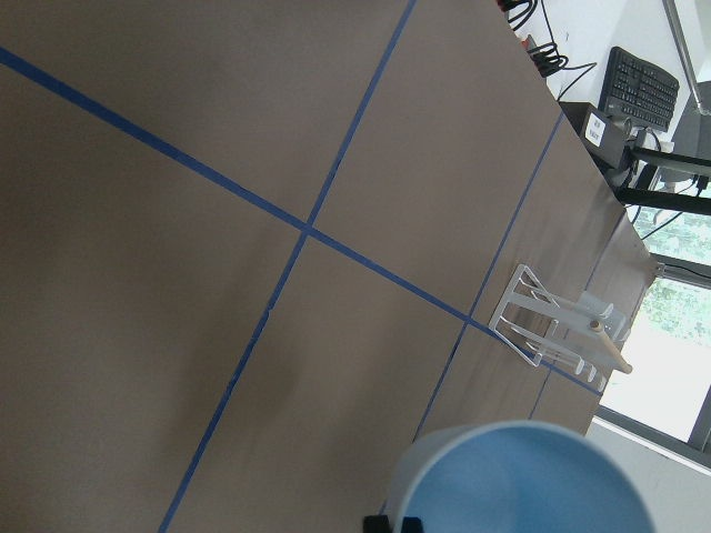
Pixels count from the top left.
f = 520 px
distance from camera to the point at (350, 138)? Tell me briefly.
Roughly 0.595 metres from the viewpoint.
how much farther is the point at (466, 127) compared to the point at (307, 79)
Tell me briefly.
0.194 metres, approximately.
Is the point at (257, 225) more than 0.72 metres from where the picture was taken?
No
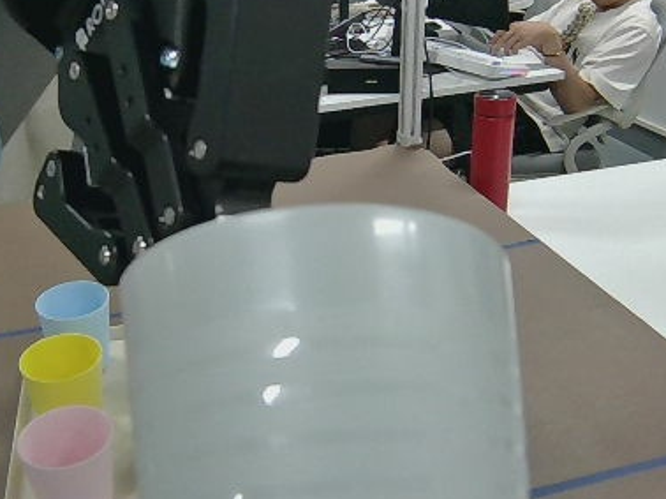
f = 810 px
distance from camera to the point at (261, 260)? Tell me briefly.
Roughly 0.150 metres from the viewpoint.
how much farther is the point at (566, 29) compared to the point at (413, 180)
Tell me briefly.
1.194 metres, approximately.
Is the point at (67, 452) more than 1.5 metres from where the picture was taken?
No
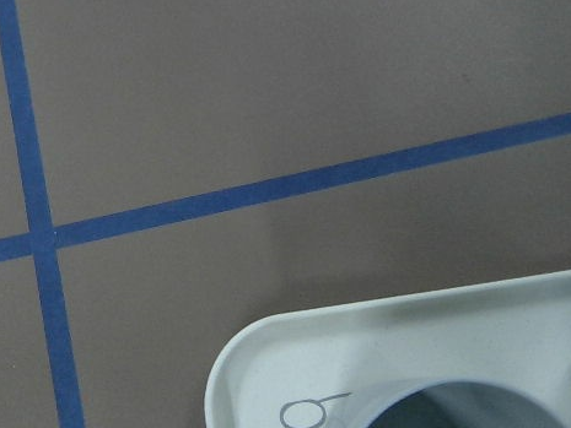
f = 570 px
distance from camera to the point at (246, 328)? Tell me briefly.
Roughly 0.231 metres from the viewpoint.
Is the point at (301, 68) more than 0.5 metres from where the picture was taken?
No
